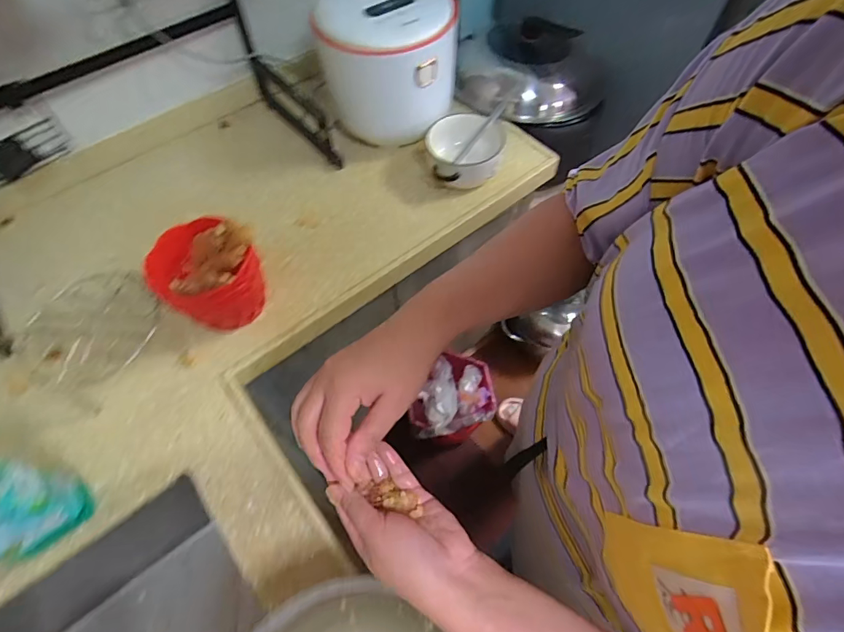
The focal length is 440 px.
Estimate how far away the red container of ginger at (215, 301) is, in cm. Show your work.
Edge pixels: (143, 274), (264, 274)
Physical size: about 18.6 cm
Apparent size = 264 - 143 = 121 px
Depth = focal length * physical size / apparent size = 440 * 18.6 / 121 = 67.6 cm
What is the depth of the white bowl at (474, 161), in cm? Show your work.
Edge pixels: (424, 141), (506, 141)
Physical size: about 15.9 cm
Apparent size = 506 - 424 = 82 px
Depth = focal length * physical size / apparent size = 440 * 15.9 / 82 = 85.3 cm
